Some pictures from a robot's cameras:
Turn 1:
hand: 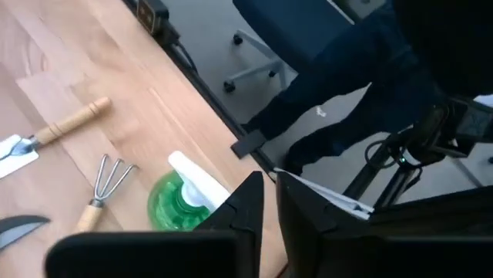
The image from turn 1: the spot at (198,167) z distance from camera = 20.0 centimetres
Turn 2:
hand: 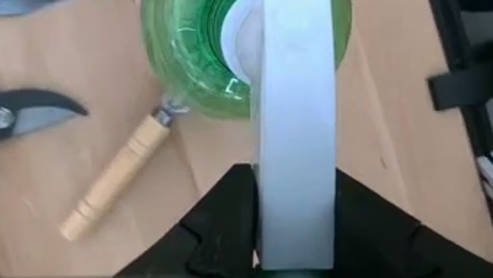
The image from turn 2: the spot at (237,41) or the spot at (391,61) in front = The spot at (237,41)
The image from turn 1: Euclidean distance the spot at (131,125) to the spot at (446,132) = 47.7 centimetres
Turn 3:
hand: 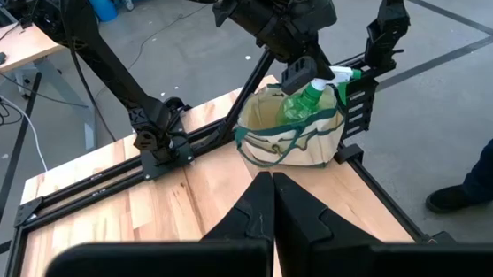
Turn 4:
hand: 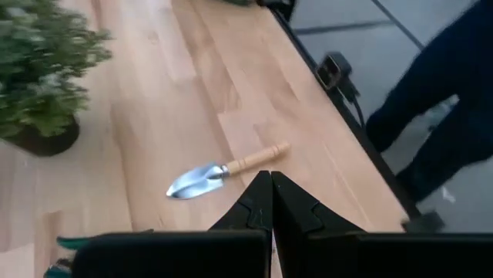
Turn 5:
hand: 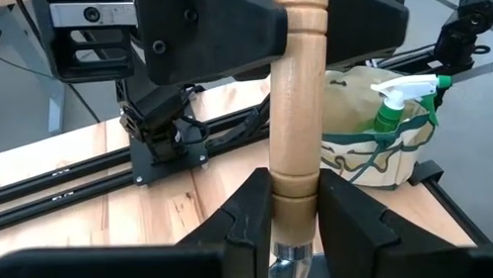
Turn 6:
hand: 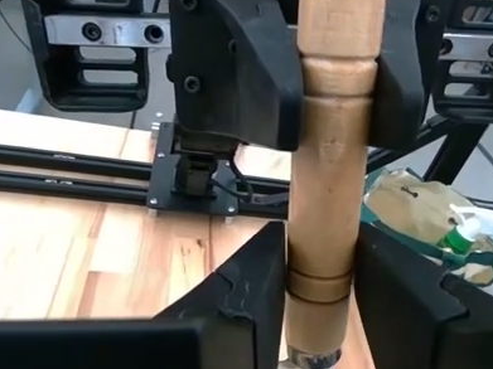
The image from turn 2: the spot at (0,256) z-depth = 29.7 centimetres
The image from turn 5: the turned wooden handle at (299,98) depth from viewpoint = 9.3 centimetres
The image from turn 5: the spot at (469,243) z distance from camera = 41.4 centimetres
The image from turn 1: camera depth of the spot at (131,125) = 34.8 centimetres
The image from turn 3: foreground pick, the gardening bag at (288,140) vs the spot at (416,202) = The gardening bag at (288,140)
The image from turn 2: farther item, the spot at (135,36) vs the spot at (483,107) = The spot at (483,107)
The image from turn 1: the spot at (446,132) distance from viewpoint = 38.9 centimetres
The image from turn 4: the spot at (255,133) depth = 36.7 centimetres
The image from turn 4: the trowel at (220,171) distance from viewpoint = 31.9 centimetres
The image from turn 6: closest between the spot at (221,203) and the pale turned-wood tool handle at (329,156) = The pale turned-wood tool handle at (329,156)
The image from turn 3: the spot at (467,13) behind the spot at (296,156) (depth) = 173.2 centimetres
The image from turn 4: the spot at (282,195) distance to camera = 8.0 centimetres
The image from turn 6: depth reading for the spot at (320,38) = 7.6 centimetres
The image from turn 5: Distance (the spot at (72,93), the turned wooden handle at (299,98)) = 246.2 centimetres
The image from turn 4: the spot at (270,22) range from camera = 51.4 centimetres
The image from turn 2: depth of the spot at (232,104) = 17.8 centimetres
